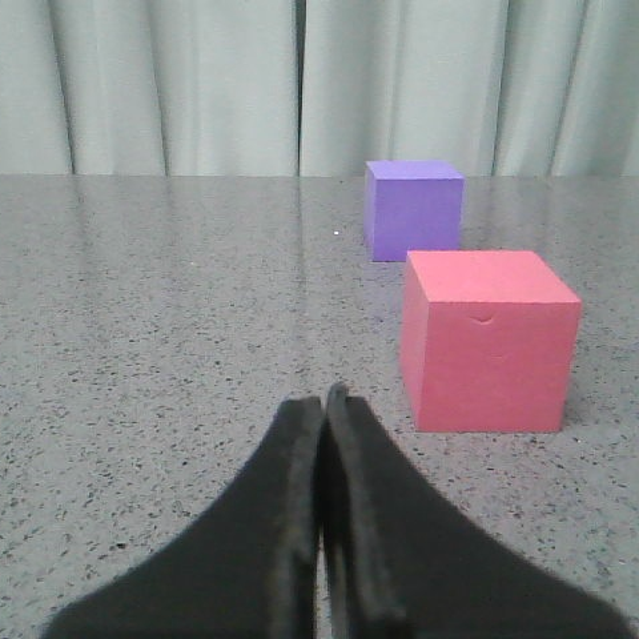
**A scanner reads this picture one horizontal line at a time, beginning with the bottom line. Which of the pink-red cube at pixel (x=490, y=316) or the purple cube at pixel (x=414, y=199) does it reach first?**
the pink-red cube

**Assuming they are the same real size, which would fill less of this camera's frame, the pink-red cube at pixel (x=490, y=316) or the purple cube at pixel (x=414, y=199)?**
the purple cube

